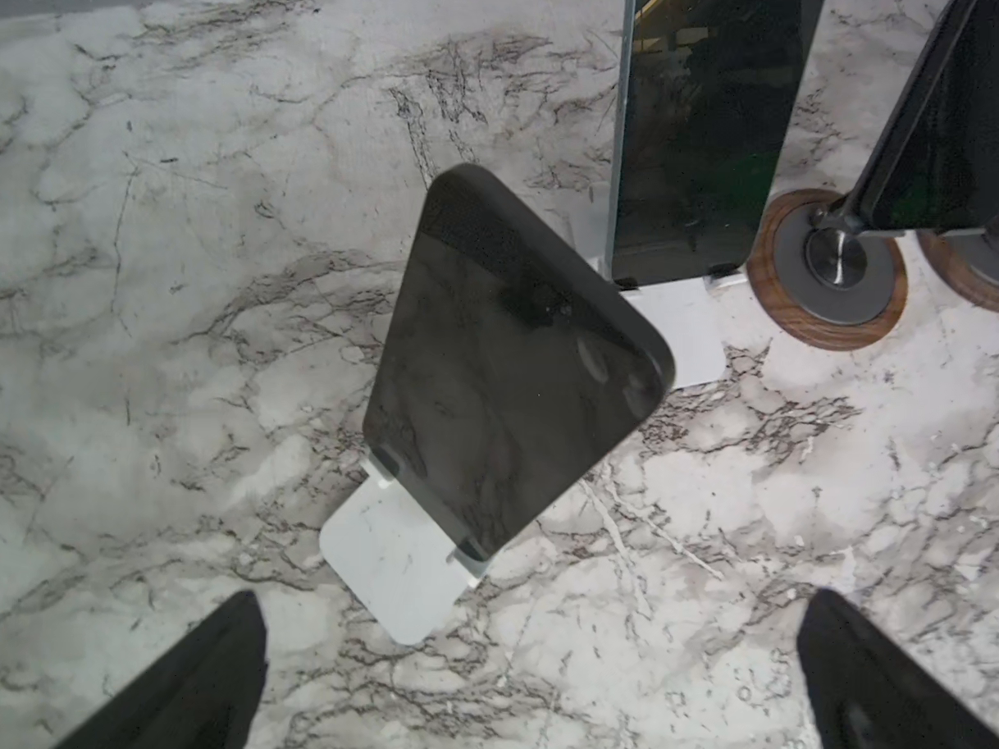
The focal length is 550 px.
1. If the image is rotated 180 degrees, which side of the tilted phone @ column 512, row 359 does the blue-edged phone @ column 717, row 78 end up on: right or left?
Left
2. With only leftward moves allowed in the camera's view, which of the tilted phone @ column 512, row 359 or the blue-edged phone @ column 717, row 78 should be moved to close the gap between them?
The blue-edged phone
